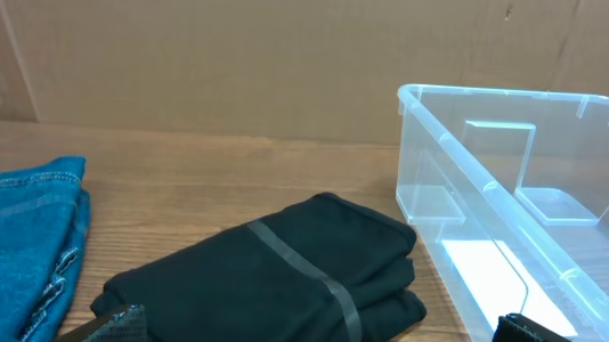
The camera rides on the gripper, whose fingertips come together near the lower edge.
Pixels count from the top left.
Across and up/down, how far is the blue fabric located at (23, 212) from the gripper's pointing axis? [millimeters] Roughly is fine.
left 262, down 82
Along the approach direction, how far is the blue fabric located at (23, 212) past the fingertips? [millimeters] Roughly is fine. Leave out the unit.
210
